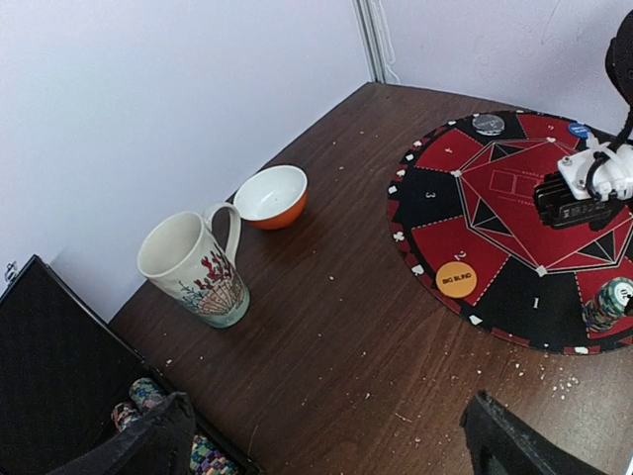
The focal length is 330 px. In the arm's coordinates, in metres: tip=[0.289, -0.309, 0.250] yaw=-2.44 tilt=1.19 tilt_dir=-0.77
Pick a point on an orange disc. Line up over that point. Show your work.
Orange disc: at (456, 277)
Going straight down, the gripper lands at: (394, 466)
Gap right in the image ≈ 0.093 m
Gap up in the image ≈ 0.200 m
Image right, in the arm's axes = (cos(yaw), sin(yaw)) = (cos(-2.44), sin(-2.44)) = (-0.764, -0.645)
Image up, in the arm's axes = (-sin(yaw), cos(yaw)) = (0.645, -0.764)
Move = gap right × image right + gap up × image up = 0.093 × (-0.764, -0.645) + 0.200 × (0.645, -0.764) = (0.058, -0.213) m
Target = tip + move = (0.289, -0.309) + (0.058, -0.213) = (0.347, -0.522) m
Length of the move = √(0.058² + (-0.213)²) = 0.221 m
Lined up to begin with (within 0.02 m)? 0.221 ≥ 0.02, so no
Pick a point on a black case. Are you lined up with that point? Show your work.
Black case: at (69, 368)
Going straight down, the gripper lands at: (394, 466)
Gap right in the image ≈ -0.385 m
Gap up in the image ≈ 0.073 m
Image right, in the arm's axes = (cos(yaw), sin(yaw)) = (cos(-2.44), sin(-2.44)) = (-0.764, -0.645)
Image up, in the arm's axes = (-sin(yaw), cos(yaw)) = (0.645, -0.764)
Move = gap right × image right + gap up × image up = -0.385 × (-0.764, -0.645) + 0.073 × (0.645, -0.764) = (0.341, 0.193) m
Target = tip + move = (0.289, -0.309) + (0.341, 0.193) = (0.630, -0.116) m
Length of the move = √(0.341² + 0.193²) = 0.392 m
Lined up (within 0.02 m)? 0.392 ≥ 0.02, so no
